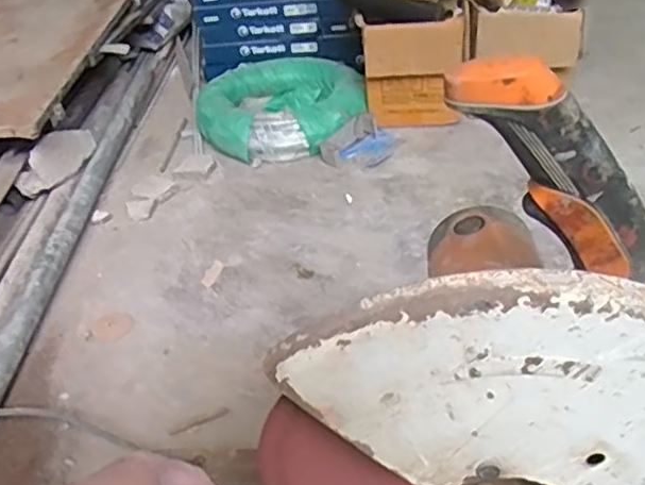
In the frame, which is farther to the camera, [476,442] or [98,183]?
[98,183]

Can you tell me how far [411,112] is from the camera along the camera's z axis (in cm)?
162.2

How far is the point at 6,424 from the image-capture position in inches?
37.74

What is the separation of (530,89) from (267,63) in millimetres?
1567

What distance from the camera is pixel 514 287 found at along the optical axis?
348mm

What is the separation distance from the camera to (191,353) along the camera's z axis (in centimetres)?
107.7

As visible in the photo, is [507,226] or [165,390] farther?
[165,390]

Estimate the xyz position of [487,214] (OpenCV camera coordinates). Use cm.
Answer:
(14.9, -2.5, 61.1)

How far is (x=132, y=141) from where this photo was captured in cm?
166.2

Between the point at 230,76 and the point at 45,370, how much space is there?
0.96 m

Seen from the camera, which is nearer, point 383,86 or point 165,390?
point 165,390

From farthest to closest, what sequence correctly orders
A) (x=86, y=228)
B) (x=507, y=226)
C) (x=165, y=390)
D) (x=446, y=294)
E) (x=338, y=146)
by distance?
(x=338, y=146)
(x=86, y=228)
(x=165, y=390)
(x=507, y=226)
(x=446, y=294)

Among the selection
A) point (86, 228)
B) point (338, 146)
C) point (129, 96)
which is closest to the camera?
point (86, 228)

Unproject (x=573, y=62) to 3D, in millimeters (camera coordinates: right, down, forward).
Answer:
(566, -407, 1532)

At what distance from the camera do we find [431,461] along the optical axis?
0.40 metres

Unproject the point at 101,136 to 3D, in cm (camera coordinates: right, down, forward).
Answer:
(-52.4, -25.0, 157.8)

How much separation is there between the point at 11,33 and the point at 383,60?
2.997 feet

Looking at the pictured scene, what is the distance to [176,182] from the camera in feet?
4.88

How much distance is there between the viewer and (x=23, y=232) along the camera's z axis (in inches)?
52.52

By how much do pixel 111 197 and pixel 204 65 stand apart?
588 mm

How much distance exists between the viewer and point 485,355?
362mm

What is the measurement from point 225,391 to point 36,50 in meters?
1.01

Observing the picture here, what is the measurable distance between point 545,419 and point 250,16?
1.61 m
